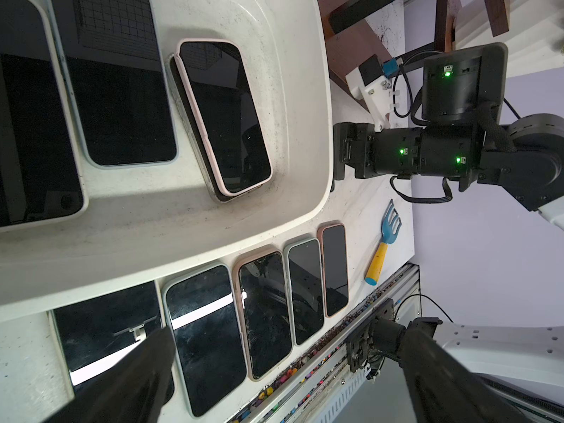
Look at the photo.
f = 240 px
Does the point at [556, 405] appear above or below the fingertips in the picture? Below.
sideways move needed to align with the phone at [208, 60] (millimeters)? Left 91 millimeters.
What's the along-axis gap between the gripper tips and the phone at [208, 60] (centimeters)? Approx. 24.0 centimeters.
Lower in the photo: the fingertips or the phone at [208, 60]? The fingertips.
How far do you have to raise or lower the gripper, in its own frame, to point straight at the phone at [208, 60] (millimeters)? Up 106 millimeters.
